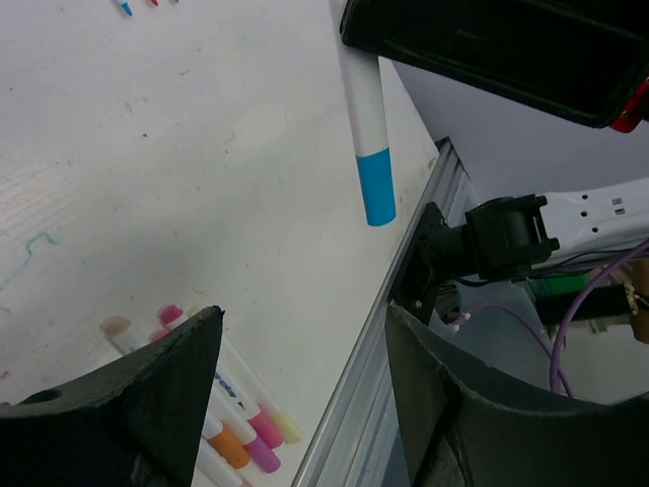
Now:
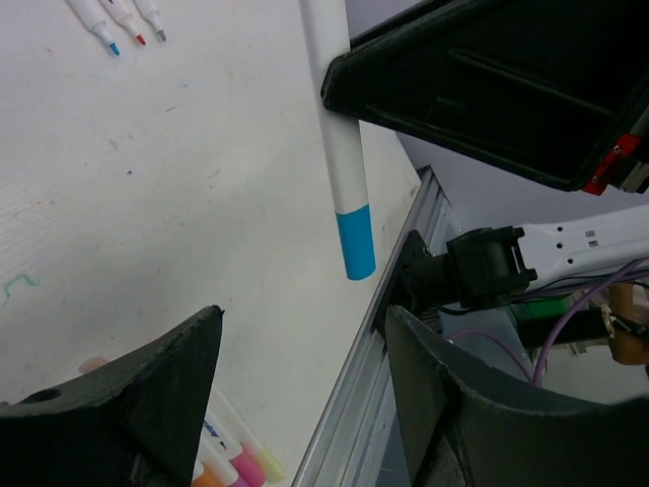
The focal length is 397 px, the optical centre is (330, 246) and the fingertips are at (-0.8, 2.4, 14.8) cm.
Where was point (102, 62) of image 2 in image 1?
[115, 22]
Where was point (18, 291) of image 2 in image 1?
[40, 249]
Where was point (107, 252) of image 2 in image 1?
[125, 214]
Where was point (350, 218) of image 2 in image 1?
[370, 161]
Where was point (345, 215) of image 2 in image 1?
[365, 158]
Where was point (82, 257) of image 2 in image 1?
[100, 218]
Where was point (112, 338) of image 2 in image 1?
[131, 298]
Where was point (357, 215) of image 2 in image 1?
[377, 158]
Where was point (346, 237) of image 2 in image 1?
[366, 181]
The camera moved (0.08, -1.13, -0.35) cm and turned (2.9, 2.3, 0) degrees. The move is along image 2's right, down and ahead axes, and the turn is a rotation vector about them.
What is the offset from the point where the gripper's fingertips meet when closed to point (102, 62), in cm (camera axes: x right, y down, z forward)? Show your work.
Match in image 1: (115, 22)
Lens distortion: small
Corrected for the turn = (115, 22) rotated by (-2.9, -2.3, 0) degrees = (100, 43)
Parallax in y = 43 - 62 = -19 px
Pixels from centre = 43 - 246 = -203 px
Depth = (focal length * move down - pixels from centre * move ahead) / parallax = (397 * (-1.13) - (-203) * (-0.35)) / (-19) = (-448.61 - 71.05) / (-19) = -519.66 / (-19) = 27.4 cm
Right of the camera ≈ -16.0 cm
Down from the camera ≈ -12.9 cm
From the fingertips = (right, down, depth) - fingertips = (-16.0, -12.9, 27.4) - (-0.8, 2.4, 14.8) = (-15.2, -15.3, 12.6) cm
Between the fingers? no
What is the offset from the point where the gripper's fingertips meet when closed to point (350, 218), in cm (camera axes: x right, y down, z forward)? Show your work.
Match in image 1: (370, 161)
Lens distortion: small
Corrected for the turn = (370, 161) rotated by (-2.9, -2.3, 0) degrees = (354, 182)
Parallax in y = 182 - 218 = -36 px
Pixels from centre = 182 - 246 = -64 px
Depth = (focal length * move down - pixels from centre * move ahead) / parallax = (397 * (-1.13) - (-64) * (-0.35)) / (-36) = (-448.61 - 22.4) / (-36) = -471.01 / (-36) = 13.1 cm
Right of the camera = (x - centre x) * depth / focal length = (350 - 330) * 13.1 / 397 = 0.7 cm
Down from the camera = (y - centre y) * depth / focal length = (218 - 246) * 13.1 / 397 = -0.9 cm
From the fingertips = (right, down, depth) - fingertips = (0.7, -0.9, 13.1) - (-0.8, 2.4, 14.8) = (1.5, -3.3, -1.7) cm
Between the fingers? no
